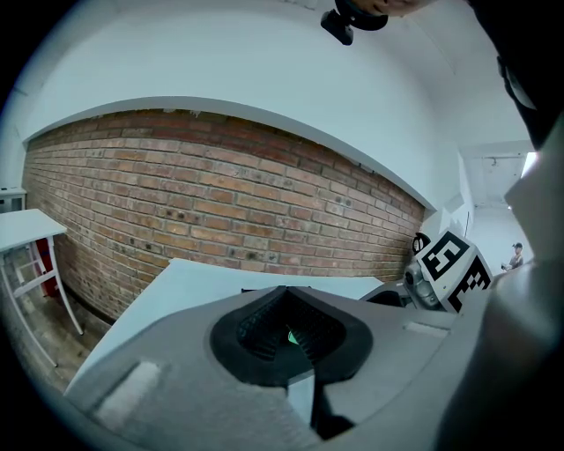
depth of point <325, 284>
62.4 centimeters
How far apart, point to point, are point <315, 326> and point <263, 182>?
55.1 centimeters
how far is point <325, 284> from point <353, 195> in real life
50.2 centimeters
